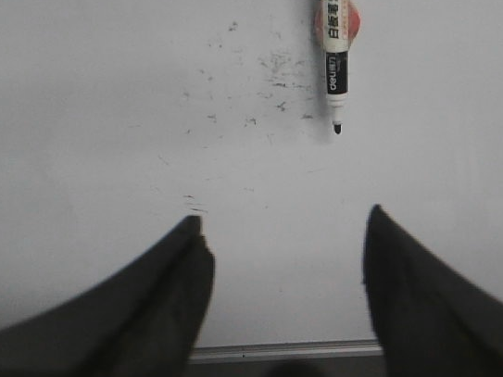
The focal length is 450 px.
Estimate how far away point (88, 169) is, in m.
0.340
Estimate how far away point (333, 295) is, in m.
0.388
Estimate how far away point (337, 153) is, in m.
0.337
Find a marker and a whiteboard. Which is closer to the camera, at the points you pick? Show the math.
Marker: pixel (339, 51), depth ≈ 28.2 cm
Whiteboard: pixel (157, 67), depth ≈ 31.1 cm
Depths: 28.2 < 31.1
Closer: marker
